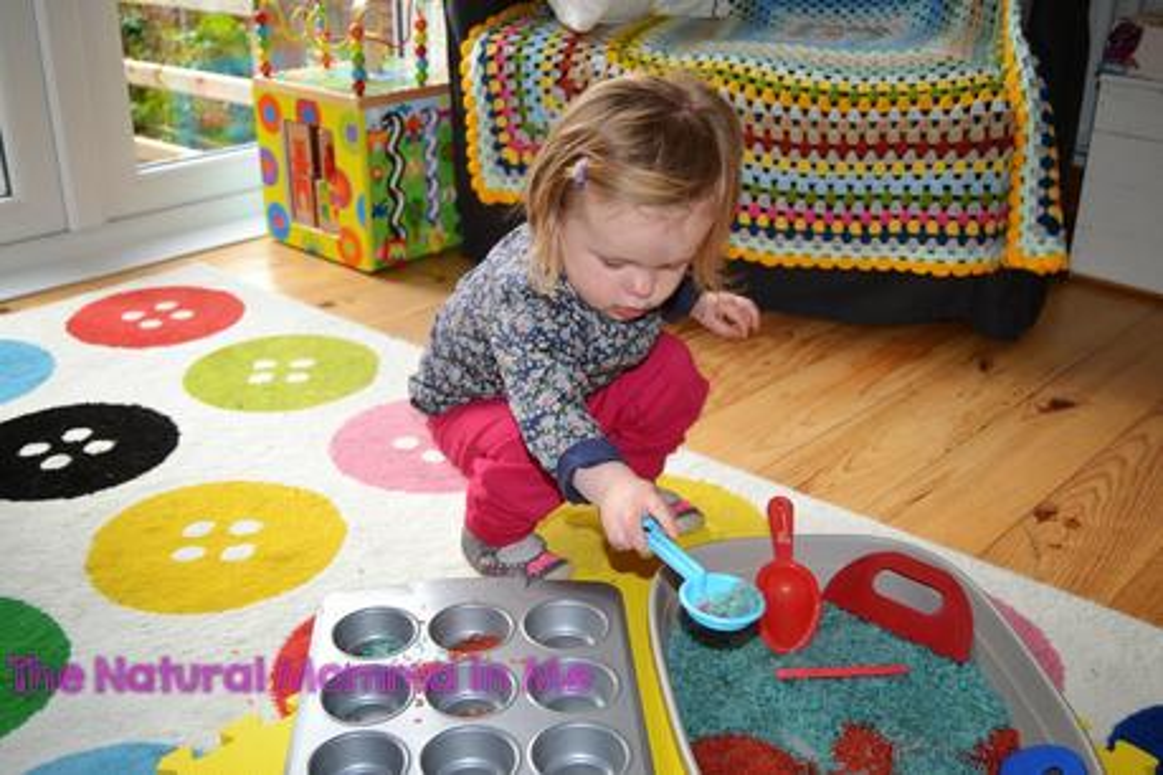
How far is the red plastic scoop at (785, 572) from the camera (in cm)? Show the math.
Edge pixels: (778, 495), (788, 653)
Real size: about 12.5 cm
Size in pixels = sqrt((788 - 778)^2 + (653 - 495)^2) = 158 px
Focal length: about 1150 px
Distance from the camera = focal length * real size / size in pixels = 1150 * 12.5 / 158 = 91.0 cm
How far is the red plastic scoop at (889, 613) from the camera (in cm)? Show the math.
Edge pixels: (831, 578), (973, 641)
Real size: about 12.6 cm
Size in pixels = sqrt((973 - 831)^2 + (641 - 578)^2) = 155 px
Distance from the camera = focal length * real size / size in pixels = 1150 * 12.6 / 155 = 93.5 cm
